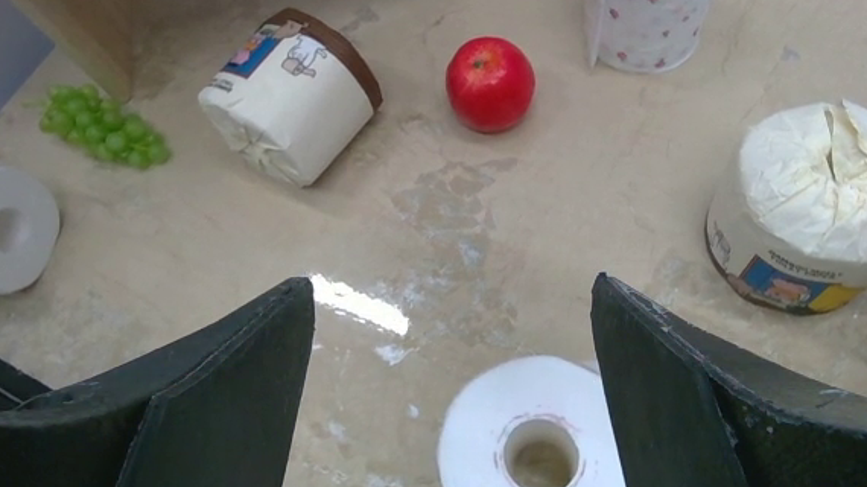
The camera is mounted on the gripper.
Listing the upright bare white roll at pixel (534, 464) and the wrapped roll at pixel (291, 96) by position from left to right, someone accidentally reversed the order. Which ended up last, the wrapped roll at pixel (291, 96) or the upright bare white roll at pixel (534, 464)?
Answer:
The wrapped roll.
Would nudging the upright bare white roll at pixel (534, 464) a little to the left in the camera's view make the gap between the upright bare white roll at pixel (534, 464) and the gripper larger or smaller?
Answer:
Smaller.
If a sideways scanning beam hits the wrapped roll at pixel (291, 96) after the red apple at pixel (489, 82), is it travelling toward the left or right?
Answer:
Left.
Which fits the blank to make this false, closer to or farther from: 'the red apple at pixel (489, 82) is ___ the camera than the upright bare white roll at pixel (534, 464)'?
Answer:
Closer to.
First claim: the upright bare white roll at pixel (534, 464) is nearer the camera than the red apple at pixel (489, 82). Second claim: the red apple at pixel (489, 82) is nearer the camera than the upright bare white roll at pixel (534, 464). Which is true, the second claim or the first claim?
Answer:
The first claim.
